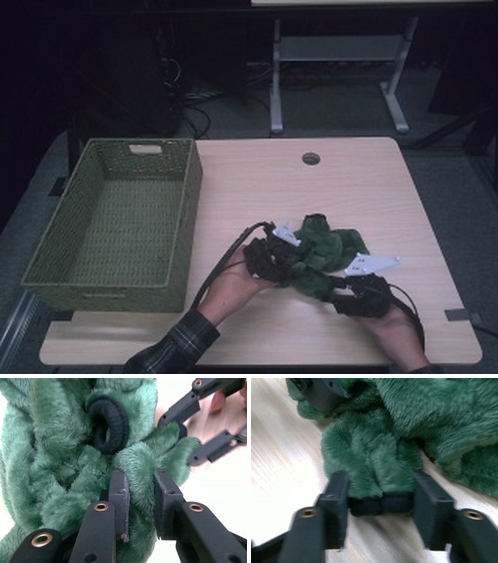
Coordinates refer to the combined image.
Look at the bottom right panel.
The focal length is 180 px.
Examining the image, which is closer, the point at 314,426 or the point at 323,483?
the point at 323,483

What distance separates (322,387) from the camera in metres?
0.098

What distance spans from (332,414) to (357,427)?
4.5 centimetres

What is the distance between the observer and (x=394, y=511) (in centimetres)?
8.5

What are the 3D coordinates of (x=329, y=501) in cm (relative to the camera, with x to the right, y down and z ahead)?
(-1.6, 1.1, 6.4)

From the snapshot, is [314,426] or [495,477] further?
[314,426]

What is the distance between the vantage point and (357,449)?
10.1 centimetres

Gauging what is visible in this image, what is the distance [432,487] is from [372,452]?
0.040 metres

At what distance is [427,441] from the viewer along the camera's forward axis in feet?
0.360

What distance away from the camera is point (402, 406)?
0.108 m

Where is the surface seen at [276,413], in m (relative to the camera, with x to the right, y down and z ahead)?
(-0.099, -0.058, 0.175)

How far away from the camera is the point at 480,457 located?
124mm

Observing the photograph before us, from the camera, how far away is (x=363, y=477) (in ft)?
0.287

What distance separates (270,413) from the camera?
176 millimetres

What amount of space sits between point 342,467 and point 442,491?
4.8cm

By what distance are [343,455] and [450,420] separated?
0.204 feet

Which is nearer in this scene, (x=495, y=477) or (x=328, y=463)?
(x=328, y=463)

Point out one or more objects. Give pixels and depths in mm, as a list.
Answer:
- black cuff (381,505): 86 mm
